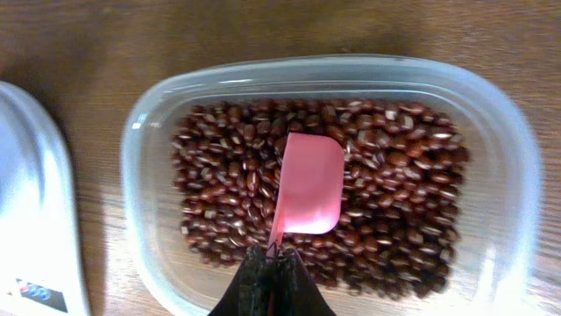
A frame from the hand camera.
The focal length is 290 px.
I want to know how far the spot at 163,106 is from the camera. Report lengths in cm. 12.5
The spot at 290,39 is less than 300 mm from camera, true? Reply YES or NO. YES
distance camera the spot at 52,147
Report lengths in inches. 8.9
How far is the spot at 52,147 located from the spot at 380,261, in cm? 25.3
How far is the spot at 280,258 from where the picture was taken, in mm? 81
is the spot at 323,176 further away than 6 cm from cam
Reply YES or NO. YES
